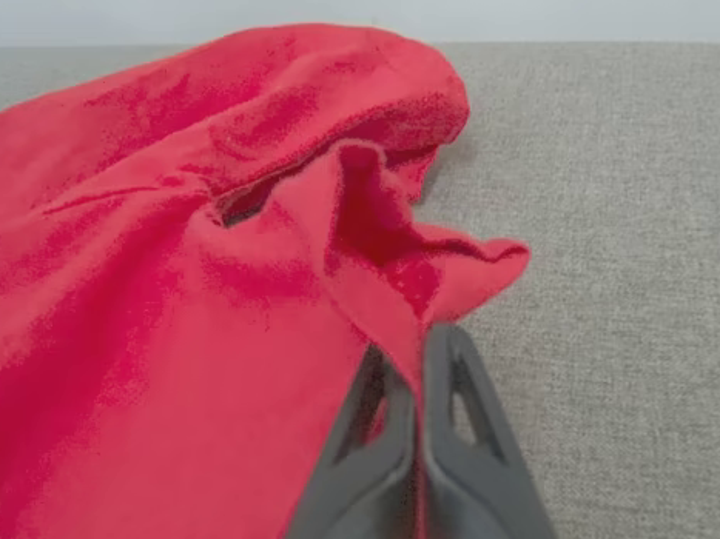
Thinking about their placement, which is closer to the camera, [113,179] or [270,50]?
[113,179]

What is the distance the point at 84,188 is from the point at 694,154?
189mm

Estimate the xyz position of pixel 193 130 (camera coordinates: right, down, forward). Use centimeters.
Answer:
(-4.7, -4.0, 22.4)

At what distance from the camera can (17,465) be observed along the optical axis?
165 mm

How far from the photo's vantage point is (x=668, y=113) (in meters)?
0.272

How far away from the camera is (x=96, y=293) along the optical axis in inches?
7.27

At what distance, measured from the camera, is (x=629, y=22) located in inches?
19.45

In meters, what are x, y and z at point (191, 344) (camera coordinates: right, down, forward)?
(-0.039, 0.017, 0.181)

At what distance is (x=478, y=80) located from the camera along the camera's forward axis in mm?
314

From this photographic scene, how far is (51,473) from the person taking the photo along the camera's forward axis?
166 millimetres

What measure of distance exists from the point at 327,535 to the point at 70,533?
0.101 metres

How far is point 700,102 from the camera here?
0.278 metres

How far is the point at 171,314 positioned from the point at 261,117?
0.224 ft

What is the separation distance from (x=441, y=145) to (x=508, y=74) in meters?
0.072

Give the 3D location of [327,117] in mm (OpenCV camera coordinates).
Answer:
(-10, -46, 232)

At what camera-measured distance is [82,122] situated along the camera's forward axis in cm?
23.7

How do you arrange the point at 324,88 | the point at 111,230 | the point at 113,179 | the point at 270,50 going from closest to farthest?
the point at 111,230 < the point at 113,179 < the point at 324,88 < the point at 270,50

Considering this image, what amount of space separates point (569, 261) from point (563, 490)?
74 mm

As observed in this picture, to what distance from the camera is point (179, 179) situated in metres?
0.211

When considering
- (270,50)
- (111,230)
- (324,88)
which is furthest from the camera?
(270,50)

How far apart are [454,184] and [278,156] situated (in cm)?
6.0

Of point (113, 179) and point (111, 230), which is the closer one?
point (111, 230)
